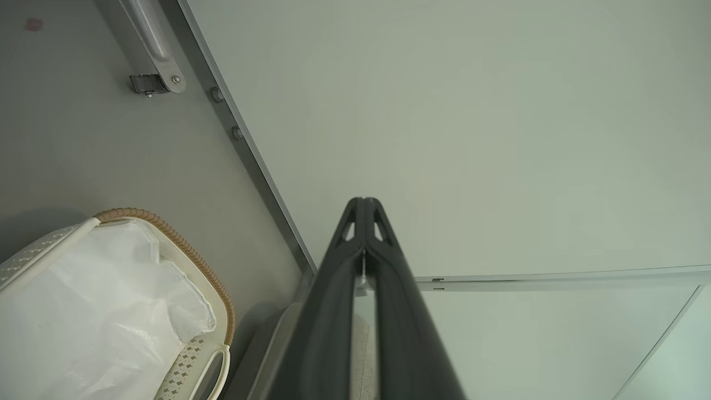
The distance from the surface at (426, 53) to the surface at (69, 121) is 23.1 in.
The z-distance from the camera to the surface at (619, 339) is 35.6 in.
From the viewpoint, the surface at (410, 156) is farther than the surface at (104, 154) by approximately 8.1 in.
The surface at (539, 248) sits 28.5 in from the camera.
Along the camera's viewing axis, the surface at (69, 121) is 14.8 in out.
